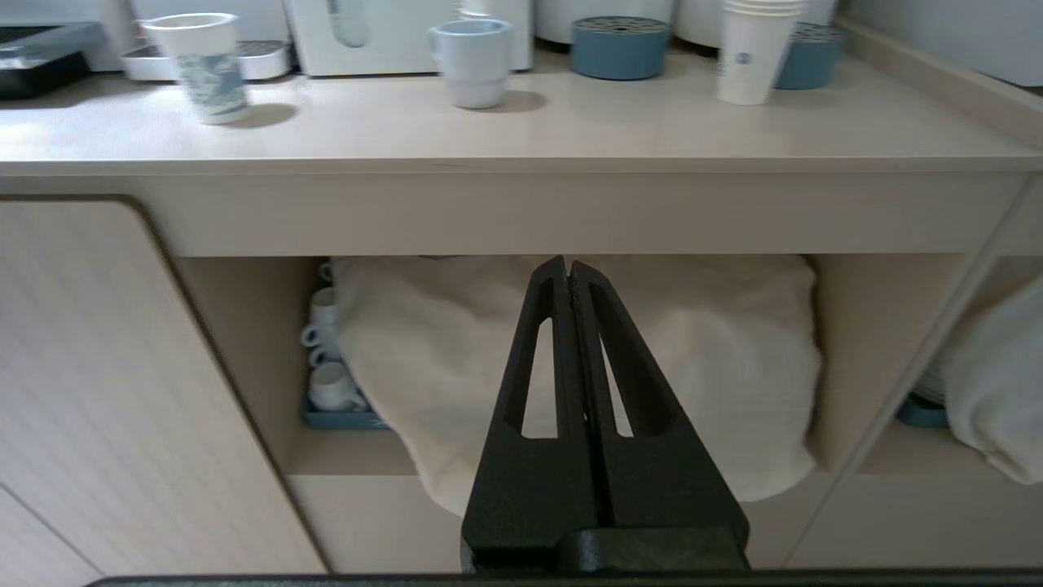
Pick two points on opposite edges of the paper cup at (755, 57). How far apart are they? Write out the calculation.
Actual size ≈ 6.1 cm
Opposite edges: (722, 54), (783, 60)
Size in the image = √((783 - 722)² + (60 - 54)²) = 61 px
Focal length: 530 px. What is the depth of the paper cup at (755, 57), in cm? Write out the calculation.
Depth = focal length × actual size / size in the image = 530 × 6.1 / 61 = 53.0 cm
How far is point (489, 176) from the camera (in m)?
0.474
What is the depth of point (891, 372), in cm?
65.3
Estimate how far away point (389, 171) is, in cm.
46.9
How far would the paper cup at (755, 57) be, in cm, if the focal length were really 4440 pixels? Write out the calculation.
Depth = focal length × actual size / size in the image = 4440 × 6.1 / 61 = 444.0 cm
